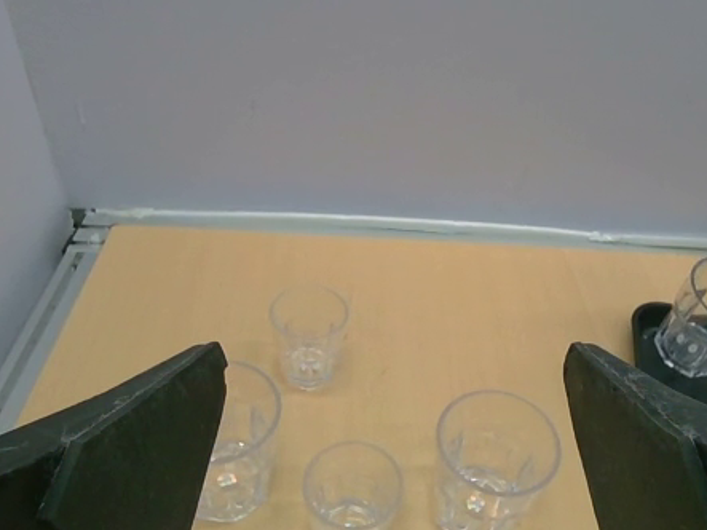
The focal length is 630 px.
**In terms of distance from the camera, does point (565, 428) exceed point (562, 281)?**
No

**In terms of distance from the camera, does point (193, 66) exceed point (645, 468)?**
Yes

**In terms of distance from the camera, does point (96, 380) exceed point (620, 449)?**
Yes

**the depth at point (671, 414)? A rough figure will do. Answer in a sentence.**
Point (671, 414) sits 91 millimetres from the camera.

